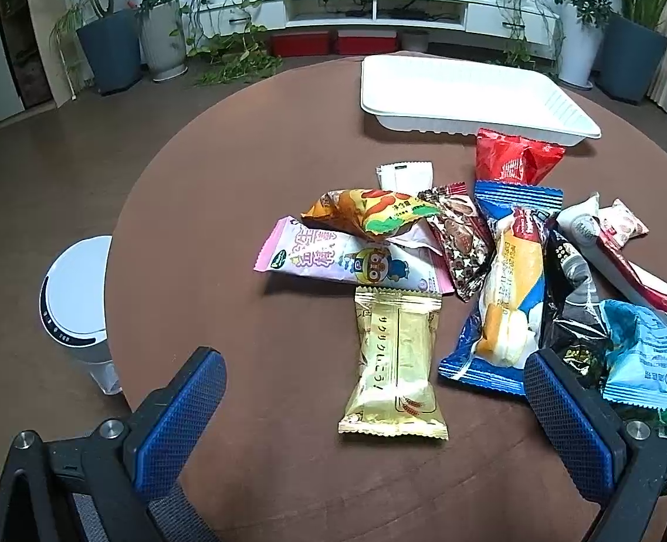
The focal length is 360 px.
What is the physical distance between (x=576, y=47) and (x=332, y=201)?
7.654ft

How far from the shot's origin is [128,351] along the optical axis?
222 mm

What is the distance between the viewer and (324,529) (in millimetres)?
151

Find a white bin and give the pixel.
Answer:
(76, 300)

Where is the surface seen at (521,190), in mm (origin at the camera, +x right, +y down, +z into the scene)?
(130, -55, 223)

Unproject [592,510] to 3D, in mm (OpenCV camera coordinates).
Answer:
(135, 137, 127)

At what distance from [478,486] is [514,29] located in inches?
86.95

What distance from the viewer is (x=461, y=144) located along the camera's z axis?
14.00 inches

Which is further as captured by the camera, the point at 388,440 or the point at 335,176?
the point at 335,176

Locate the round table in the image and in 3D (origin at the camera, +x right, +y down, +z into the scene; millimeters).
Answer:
(244,200), at (-79, -61, 311)

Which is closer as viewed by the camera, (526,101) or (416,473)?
(416,473)

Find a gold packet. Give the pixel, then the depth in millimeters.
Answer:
(394, 369), 192 millimeters

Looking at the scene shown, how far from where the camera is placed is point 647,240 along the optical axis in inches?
9.45

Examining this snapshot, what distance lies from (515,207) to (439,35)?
85.52 inches

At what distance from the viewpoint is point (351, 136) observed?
1.210ft

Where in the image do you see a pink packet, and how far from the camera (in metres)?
(343,262), 0.231 metres

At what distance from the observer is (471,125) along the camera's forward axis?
342 mm

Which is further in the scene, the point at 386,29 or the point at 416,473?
the point at 386,29

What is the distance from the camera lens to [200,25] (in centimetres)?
167.5

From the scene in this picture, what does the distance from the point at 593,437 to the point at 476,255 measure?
0.191m

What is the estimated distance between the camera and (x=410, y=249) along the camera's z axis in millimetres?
239
